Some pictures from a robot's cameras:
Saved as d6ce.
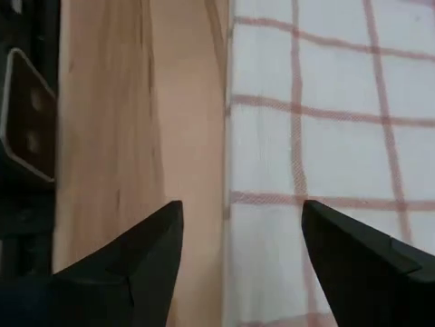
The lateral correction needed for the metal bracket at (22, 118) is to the left.
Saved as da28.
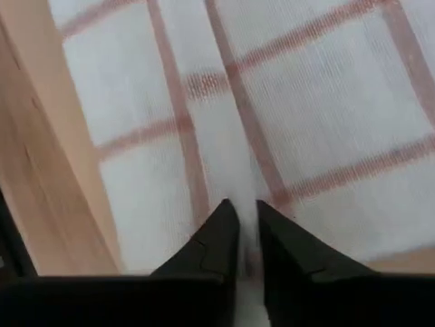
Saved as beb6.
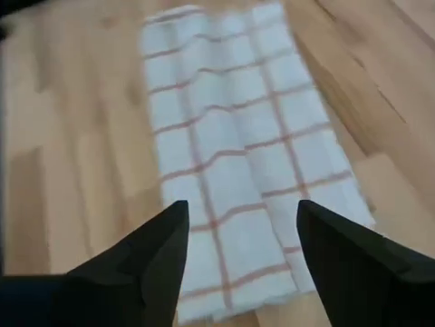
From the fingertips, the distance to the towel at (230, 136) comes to 0.225 m.
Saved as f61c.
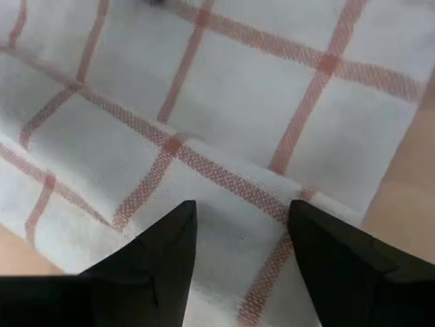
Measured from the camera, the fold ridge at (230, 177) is 0.116 m away.
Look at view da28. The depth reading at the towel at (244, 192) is 0.127 m.
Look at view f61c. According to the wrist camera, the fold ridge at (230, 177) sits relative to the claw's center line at 0.010 m up.
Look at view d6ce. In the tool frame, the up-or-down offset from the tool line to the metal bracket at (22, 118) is 0.033 m up.
